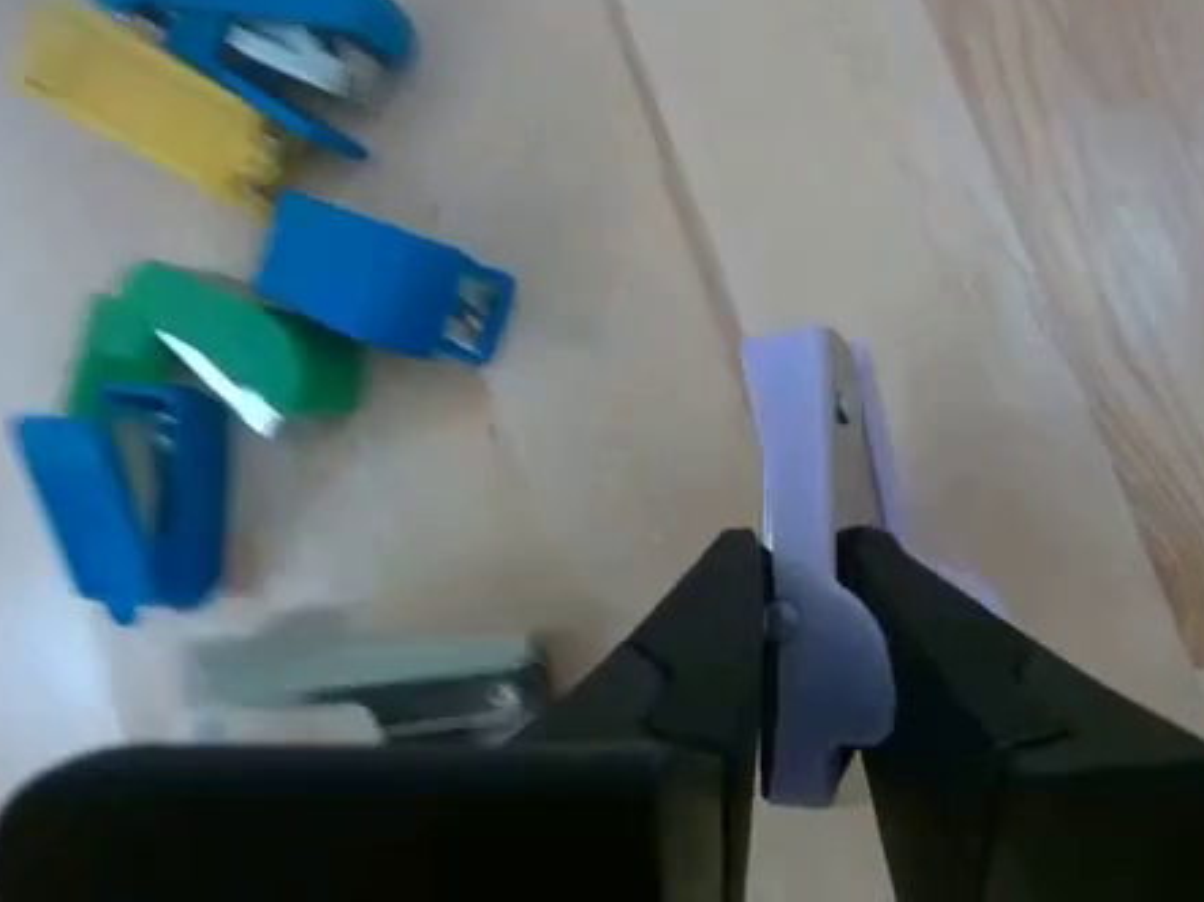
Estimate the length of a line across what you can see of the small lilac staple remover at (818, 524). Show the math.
Physical span ≈ 5.1 cm
Endpoints: (809, 330), (833, 799)
Span in the image = √((833 − 809)² + (799 − 330)²) = 470 px
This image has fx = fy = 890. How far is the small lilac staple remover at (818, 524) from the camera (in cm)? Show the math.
Distance from the camera = focal length × physical span / span in the image = 890 × 5.1 / 470 = 9.7 cm
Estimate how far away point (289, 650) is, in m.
0.13
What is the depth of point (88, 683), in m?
0.16
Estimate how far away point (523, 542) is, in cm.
14.7
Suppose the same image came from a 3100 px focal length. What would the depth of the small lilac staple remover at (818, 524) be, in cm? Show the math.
Distance from the camera = focal length × physical span / span in the image = 3100 × 5.1 / 470 = 33.6 cm
